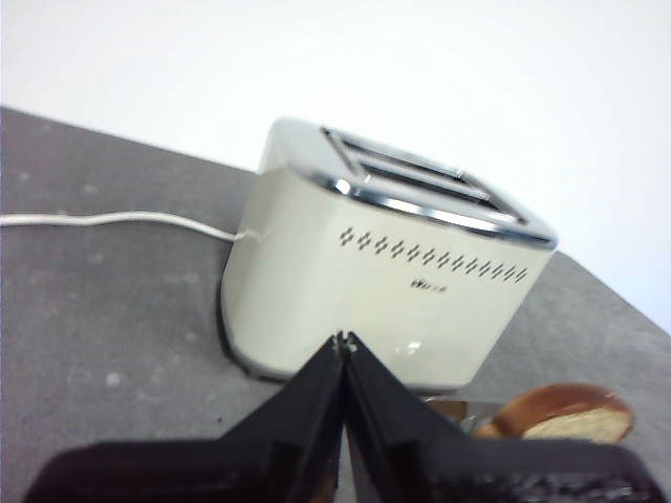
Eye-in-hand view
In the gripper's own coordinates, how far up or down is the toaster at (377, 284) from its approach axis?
Down by 71 mm
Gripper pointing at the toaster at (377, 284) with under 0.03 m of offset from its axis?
No
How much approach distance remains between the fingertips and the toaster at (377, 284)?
About 200 mm
